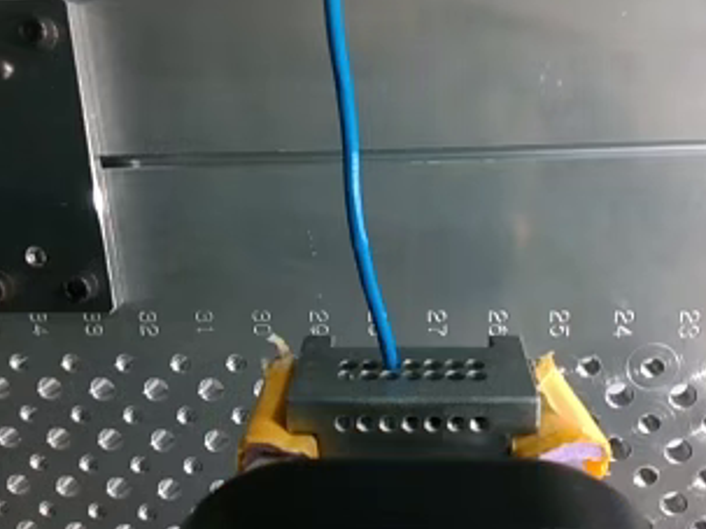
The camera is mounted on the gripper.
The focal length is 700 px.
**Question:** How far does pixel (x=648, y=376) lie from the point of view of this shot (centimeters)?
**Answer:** Depth: 22.4 cm.

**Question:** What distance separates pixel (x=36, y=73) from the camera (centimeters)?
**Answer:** Somewhere near 22.8 cm.

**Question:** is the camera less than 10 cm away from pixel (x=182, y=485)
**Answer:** No

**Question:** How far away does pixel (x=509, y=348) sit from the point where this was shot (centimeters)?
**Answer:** About 12.5 cm.

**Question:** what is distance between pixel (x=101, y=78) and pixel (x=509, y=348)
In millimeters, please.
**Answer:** I'd say 167 mm.

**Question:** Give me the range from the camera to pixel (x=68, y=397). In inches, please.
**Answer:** Looks like 10.3 in.

